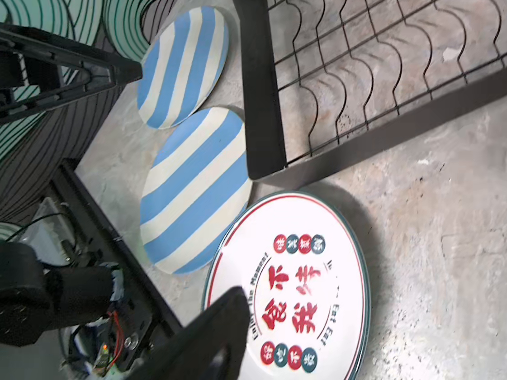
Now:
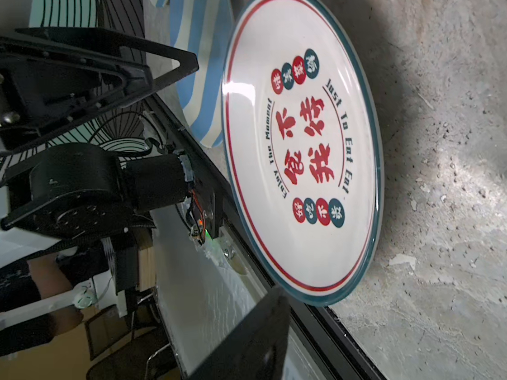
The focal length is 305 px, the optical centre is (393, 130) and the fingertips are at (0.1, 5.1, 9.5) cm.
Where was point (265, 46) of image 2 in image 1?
[279, 217]
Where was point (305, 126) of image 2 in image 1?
[298, 285]
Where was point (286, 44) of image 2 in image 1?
[300, 223]
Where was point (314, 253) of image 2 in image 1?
out of view
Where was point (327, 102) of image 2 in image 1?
[324, 274]
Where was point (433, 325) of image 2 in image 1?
out of view
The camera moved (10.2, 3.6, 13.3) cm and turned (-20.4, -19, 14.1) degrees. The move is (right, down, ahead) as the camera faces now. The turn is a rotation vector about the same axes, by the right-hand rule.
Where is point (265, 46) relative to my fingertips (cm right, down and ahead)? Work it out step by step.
Same point in image 1: (279, 217)
Lens distortion: small
With the camera's turn undone = (279, 217) rotated by (20.4, 19, -14.1) degrees = (397, 115)
Disparity in x = 397 − 265 = 132 px
Pixels from centre = 397 − 393 = 4 px
Depth = (focal length × move right − pixels from centre × move ahead) ÷ disparity = (305 × 10.2 − 4 × 13.3) ÷ 132 = (3111 − 53.2) ÷ 132 = 3057.8 ÷ 132 = 23.2 cm
Right of the camera ≈ -9.8 cm
Down from the camera ≈ -6.0 cm
Offset = (right, down, depth) − fingertips = (-9.8, -6.0, 23.2) − (0.1, 5.1, 9.5) = (-9.9, -11.1, 13.7) cm
Would the fingertips close on that exact spot? no
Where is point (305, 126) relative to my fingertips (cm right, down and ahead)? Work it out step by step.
Same point in image 1: (298, 285)
Lens distortion: small
With the camera's turn undone = (298, 285) rotated by (20.4, 19, -14.1) degrees = (429, 167)
Disparity in x = 429 − 305 = 124 px
Pixels from centre = 429 − 393 = 36 px
Depth = (focal length × move right − pixels from centre × move ahead) ÷ disparity = (305 × 10.2 − 36 × 13.3) ÷ 124 = (3111 − 478.8) ÷ 124 = 2632.2 ÷ 124 = 21.2 cm
Right of the camera = (x − centre x) × depth ÷ focal length = (305 − 393) × 21.2 ÷ 305 = -6.1 cm
Down from the camera = (y − centre y) × depth ÷ focal length = (126 − 130) × 21.2 ÷ 305 = -0.3 cm
Offset = (right, down, depth) − fingertips = (-6.1, -0.3, 21.2) − (0.1, 5.1, 9.5) = (-6.2, -5.4, 11.7) cm
Would the fingertips close on that exact spot? no
